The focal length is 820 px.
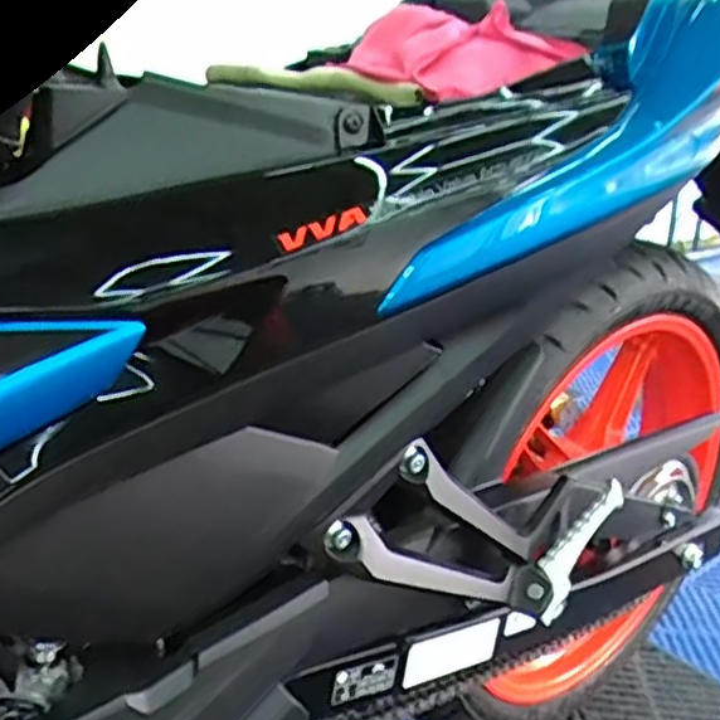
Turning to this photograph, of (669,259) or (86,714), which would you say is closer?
(86,714)

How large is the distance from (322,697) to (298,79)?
0.425 metres

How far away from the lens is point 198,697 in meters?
0.488

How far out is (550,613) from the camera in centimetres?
61.8

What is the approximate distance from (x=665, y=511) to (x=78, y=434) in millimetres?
587

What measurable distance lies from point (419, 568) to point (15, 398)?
297 mm

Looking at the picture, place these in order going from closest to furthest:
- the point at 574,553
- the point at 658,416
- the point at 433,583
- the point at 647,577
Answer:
the point at 433,583, the point at 574,553, the point at 647,577, the point at 658,416

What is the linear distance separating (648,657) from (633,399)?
414mm

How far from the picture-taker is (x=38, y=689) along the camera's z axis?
46.5 cm

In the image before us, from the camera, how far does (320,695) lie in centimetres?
58.0

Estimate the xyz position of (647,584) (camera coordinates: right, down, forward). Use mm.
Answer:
(292, 228, 837)

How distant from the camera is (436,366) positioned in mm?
513

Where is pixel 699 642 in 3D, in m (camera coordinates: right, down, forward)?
(0.482, 0.401, 1.171)

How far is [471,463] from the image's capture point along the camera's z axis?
2.308 feet

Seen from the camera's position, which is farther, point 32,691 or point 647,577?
point 647,577

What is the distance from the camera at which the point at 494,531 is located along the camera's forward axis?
59.0 cm

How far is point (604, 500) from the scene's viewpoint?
632 mm

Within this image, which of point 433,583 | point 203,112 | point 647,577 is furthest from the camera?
point 647,577

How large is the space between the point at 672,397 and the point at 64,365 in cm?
77.9

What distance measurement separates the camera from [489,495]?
26.61 inches

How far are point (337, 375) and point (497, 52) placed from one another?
0.811ft

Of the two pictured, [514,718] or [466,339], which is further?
[514,718]

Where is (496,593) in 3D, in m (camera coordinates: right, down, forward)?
(0.100, 0.171, 0.605)
